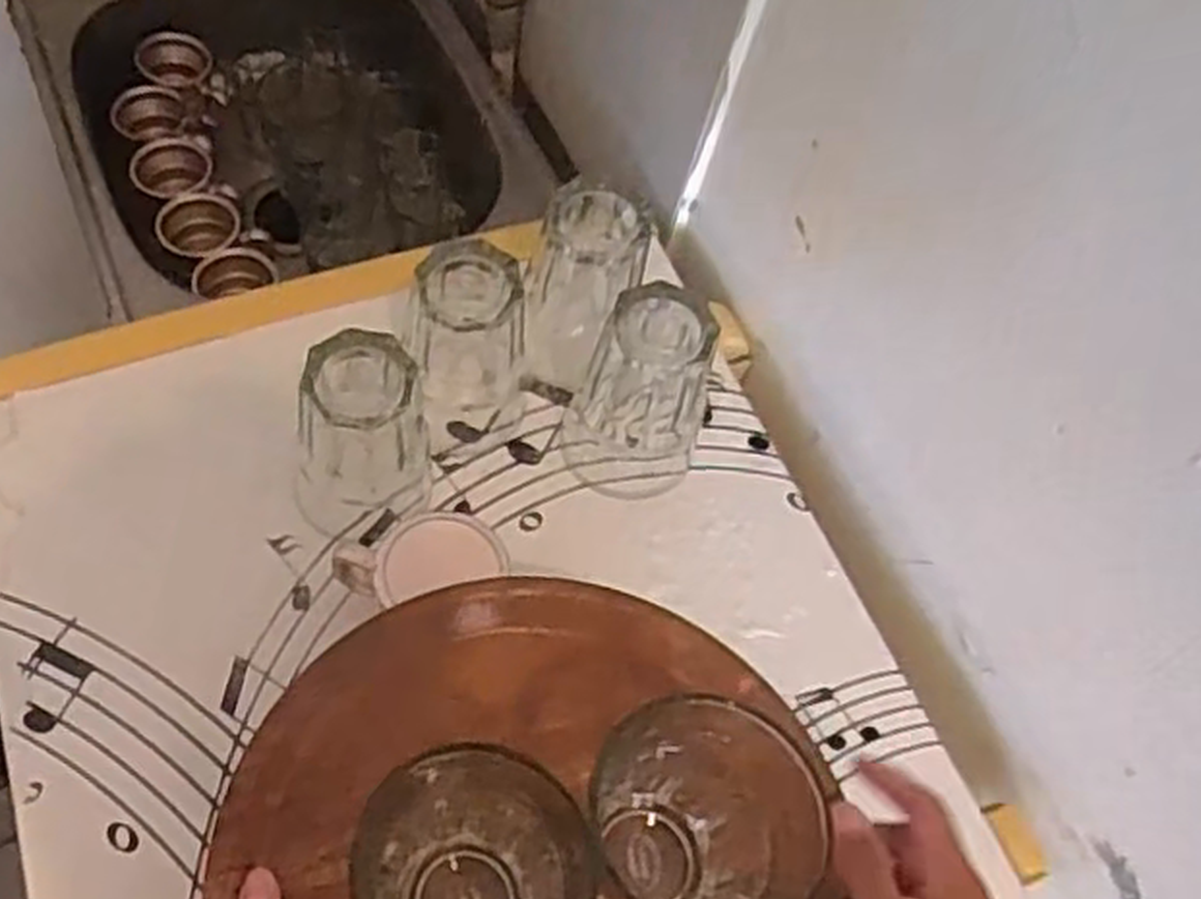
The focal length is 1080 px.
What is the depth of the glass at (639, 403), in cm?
67.2
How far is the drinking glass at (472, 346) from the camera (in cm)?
68.2
